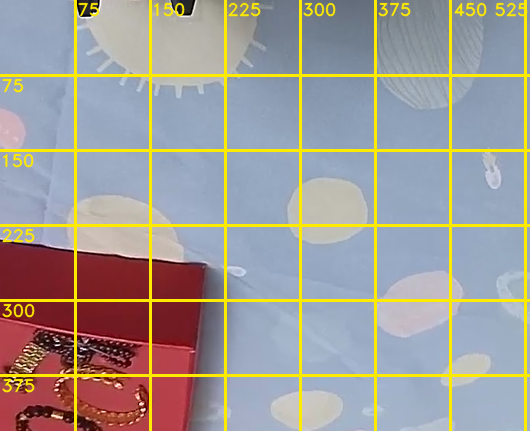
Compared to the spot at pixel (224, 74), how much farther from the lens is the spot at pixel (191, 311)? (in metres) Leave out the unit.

0.026

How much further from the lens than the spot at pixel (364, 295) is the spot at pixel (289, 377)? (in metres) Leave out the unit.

0.037

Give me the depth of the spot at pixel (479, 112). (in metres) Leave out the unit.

0.182

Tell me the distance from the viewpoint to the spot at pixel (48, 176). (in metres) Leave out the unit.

0.190

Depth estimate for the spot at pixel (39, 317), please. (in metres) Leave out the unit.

0.177

